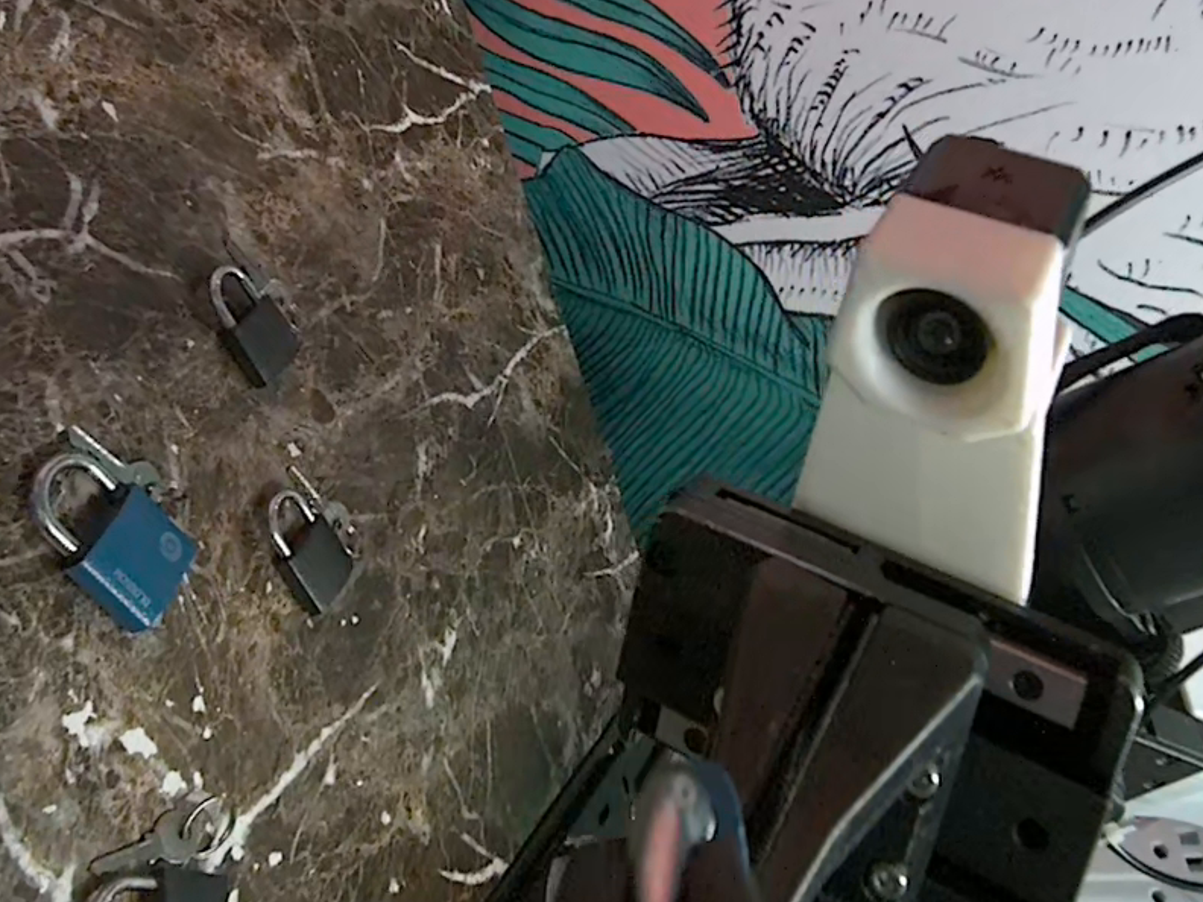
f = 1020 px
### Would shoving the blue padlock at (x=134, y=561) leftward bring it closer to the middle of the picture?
no

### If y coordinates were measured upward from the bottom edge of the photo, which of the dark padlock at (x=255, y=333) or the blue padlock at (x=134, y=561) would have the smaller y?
the blue padlock

